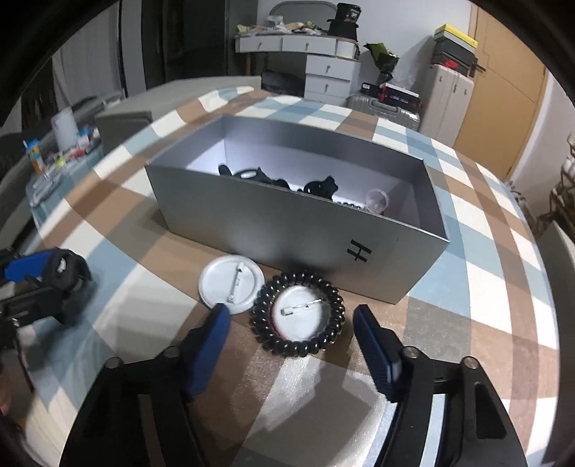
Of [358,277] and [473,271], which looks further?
[473,271]

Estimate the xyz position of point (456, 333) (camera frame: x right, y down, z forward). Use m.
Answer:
(0.119, 0.062, 0.121)

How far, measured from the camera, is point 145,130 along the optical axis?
0.889ft

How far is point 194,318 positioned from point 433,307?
0.162 m

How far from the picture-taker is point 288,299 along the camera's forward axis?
5.12 inches

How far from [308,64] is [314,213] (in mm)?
1680

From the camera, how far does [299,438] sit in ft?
0.269

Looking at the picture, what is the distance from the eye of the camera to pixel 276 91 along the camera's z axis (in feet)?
5.057

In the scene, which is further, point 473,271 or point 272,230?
point 473,271

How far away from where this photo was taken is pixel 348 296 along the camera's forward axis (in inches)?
5.45

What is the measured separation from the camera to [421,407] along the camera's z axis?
1.72 inches

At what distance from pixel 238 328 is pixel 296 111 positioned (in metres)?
0.415

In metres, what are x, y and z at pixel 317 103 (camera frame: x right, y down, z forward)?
(0.056, -0.342, 0.440)

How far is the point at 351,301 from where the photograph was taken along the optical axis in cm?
13.6

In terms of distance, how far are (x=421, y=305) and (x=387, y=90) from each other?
136.2 cm

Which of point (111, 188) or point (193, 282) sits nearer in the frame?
point (193, 282)

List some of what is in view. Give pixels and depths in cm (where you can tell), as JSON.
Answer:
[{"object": "black spiral hair tie", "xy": [298, 314]}, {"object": "silver cardboard box", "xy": [288, 237], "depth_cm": 12.0}]

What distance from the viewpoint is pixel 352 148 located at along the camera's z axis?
0.161 m
